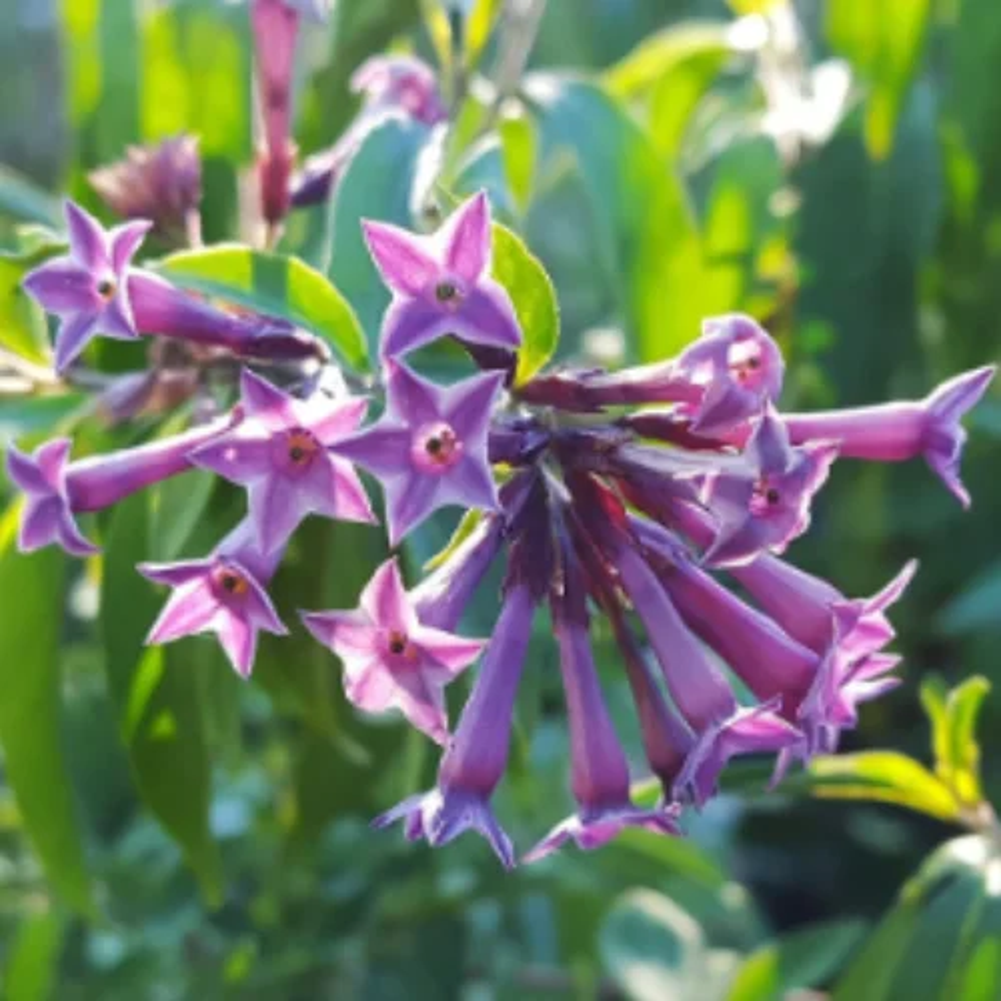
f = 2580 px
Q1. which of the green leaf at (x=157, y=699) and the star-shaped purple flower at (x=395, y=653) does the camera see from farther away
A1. I think the green leaf.

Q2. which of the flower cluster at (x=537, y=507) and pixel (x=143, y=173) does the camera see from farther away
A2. I think pixel (x=143, y=173).

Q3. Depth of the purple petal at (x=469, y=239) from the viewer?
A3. 17.6 centimeters.

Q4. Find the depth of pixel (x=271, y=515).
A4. It's 18.1 centimeters away.

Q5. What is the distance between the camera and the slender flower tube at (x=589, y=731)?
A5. Close to 19.5 centimeters.

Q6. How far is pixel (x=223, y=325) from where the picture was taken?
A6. 19.7 centimeters or so.

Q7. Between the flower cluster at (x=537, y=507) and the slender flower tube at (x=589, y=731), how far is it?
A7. About 1.8 centimeters.

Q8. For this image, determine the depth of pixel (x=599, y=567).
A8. 19.5 centimeters from the camera.

